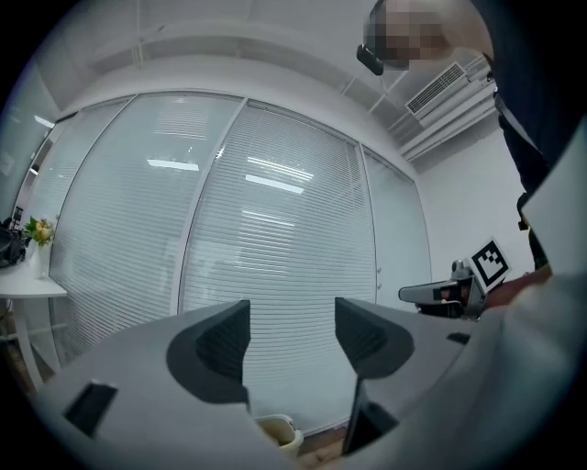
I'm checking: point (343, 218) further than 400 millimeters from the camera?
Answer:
yes
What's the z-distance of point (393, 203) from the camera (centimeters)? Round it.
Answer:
79 centimeters
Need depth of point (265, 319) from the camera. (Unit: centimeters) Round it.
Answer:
40 centimeters
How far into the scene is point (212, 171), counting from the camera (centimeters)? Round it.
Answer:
43 centimeters
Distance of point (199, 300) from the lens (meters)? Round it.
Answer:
0.35 meters
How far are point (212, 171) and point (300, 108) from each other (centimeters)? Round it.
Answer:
69 centimeters
